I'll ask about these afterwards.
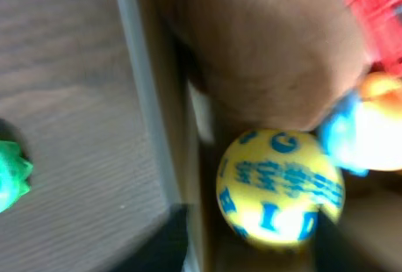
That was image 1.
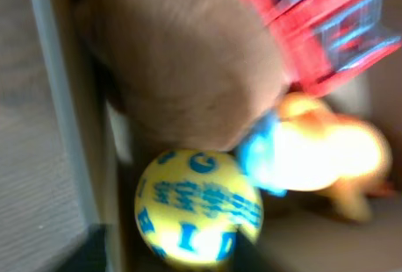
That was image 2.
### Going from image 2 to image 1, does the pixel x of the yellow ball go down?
no

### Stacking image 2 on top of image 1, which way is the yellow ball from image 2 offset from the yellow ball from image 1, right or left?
left

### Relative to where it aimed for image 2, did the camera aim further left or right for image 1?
left

